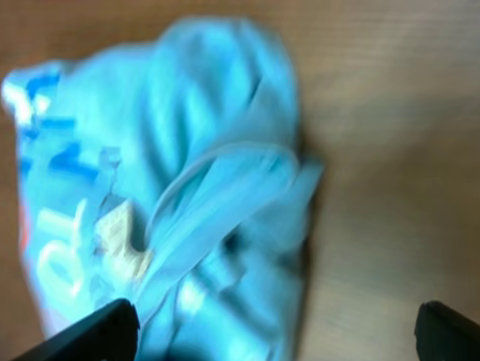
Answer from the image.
Question: Estimate the camera's range to the cloth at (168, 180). In mm, please. A rough figure will do. Leave out the unit.
Answer: 193

Question: How should I move, left or right, to get my gripper in line with the cloth?
Answer: left

